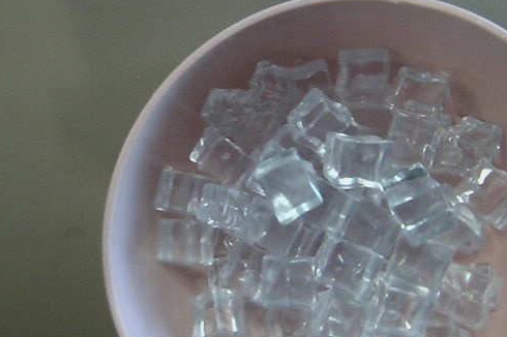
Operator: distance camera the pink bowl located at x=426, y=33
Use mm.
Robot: 198mm from the camera.
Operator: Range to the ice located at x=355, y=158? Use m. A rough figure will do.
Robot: Around 0.22m.
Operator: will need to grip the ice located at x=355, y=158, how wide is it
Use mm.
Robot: I'd estimate 26mm.
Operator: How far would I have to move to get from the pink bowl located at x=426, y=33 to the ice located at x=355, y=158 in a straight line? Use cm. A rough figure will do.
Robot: That's roughly 6cm.
